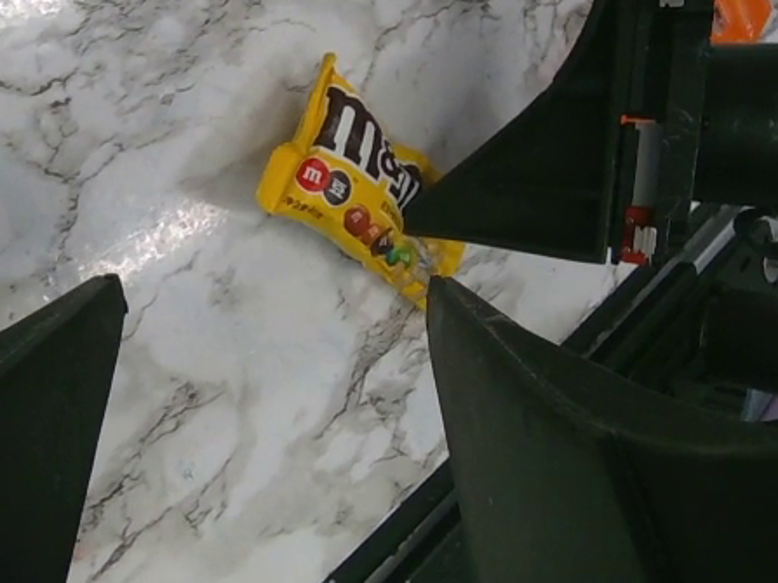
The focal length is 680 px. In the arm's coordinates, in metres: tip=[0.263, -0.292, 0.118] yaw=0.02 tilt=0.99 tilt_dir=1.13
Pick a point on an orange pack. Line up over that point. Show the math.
Orange pack: at (742, 14)
Going straight down, the gripper lands at: (115, 255)
Error right in the picture ≈ 0.388 m
Error up in the picture ≈ 0.132 m
Picture right, in the arm's axes = (cos(yaw), sin(yaw)) = (cos(0.02), sin(0.02)) = (1.000, 0.020)
Picture up, in the arm's axes = (-sin(yaw), cos(yaw)) = (-0.020, 1.000)
Move = error right × picture right + error up × picture up = 0.388 × (1.000, 0.020) + 0.132 × (-0.020, 1.000) = (0.385, 0.140) m
Target = tip + move = (0.263, -0.292) + (0.385, 0.140) = (0.648, -0.152) m
Distance to move = √(0.385² + 0.140²) = 0.410 m
Lined up already (within 0.02 m)? 0.410 ≥ 0.02, so no
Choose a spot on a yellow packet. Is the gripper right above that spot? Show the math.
Yellow packet: at (340, 180)
Going straight down, the gripper lands at: (115, 255)
Error right in the picture ≈ 0.074 m
Error up in the picture ≈ 0.027 m
Picture right, in the arm's axes = (cos(yaw), sin(yaw)) = (cos(0.02), sin(0.02)) = (1.000, 0.020)
Picture up, in the arm's axes = (-sin(yaw), cos(yaw)) = (-0.020, 1.000)
Move = error right × picture right + error up × picture up = 0.074 × (1.000, 0.020) + 0.027 × (-0.020, 1.000) = (0.073, 0.028) m
Target = tip + move = (0.263, -0.292) + (0.073, 0.028) = (0.336, -0.264) m
Distance to move = √(0.073² + 0.028²) = 0.078 m
Lined up (within 0.02 m)? 0.078 ≥ 0.02, so no
